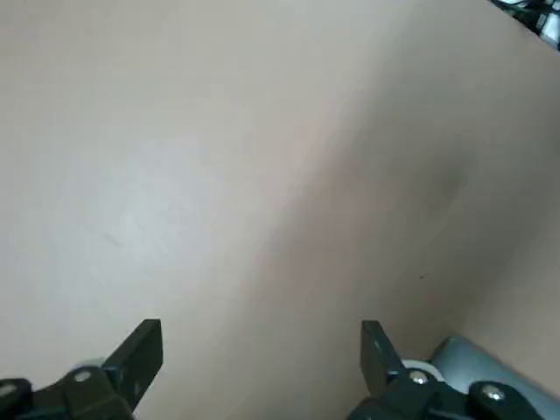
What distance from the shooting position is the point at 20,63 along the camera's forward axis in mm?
361

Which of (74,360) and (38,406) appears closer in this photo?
(38,406)

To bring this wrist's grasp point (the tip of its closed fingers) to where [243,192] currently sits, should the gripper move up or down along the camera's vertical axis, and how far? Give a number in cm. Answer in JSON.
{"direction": "up", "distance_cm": 7.5}

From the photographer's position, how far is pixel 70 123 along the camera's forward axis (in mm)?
368

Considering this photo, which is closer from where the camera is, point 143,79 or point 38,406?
point 38,406

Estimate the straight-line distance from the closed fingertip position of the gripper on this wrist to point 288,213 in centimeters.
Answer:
24.1

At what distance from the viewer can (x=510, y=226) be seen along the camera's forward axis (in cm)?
40.5

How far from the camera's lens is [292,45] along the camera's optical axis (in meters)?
0.369

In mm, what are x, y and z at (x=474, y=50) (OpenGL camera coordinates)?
(217, 185, -378)

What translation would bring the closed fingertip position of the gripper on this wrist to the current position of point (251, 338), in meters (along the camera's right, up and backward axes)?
(-0.028, -0.098, -0.251)

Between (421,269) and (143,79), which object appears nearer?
(143,79)

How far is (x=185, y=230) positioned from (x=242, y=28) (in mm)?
230

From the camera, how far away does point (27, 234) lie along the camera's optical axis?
1.241ft

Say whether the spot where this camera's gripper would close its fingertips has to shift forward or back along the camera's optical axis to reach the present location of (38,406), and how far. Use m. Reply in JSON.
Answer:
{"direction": "back", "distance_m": 0.063}

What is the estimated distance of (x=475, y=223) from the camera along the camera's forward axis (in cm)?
40.3

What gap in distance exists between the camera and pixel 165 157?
37.5cm

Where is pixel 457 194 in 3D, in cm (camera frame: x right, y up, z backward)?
(20.6, 2.4, -39.7)

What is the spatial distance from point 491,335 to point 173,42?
508mm

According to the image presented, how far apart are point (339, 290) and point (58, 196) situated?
1.108 feet

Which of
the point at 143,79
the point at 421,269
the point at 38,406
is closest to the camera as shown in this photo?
the point at 38,406

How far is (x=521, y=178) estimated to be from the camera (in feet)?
1.308

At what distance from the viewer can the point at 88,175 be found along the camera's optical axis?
0.374 m

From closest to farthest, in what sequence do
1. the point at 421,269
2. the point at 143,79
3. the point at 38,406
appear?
the point at 38,406
the point at 143,79
the point at 421,269

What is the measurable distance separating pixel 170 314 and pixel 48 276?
0.144 m

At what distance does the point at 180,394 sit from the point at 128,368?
348mm

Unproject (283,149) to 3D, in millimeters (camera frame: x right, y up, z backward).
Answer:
(3, 73, -380)

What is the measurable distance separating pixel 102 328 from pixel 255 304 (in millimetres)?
179
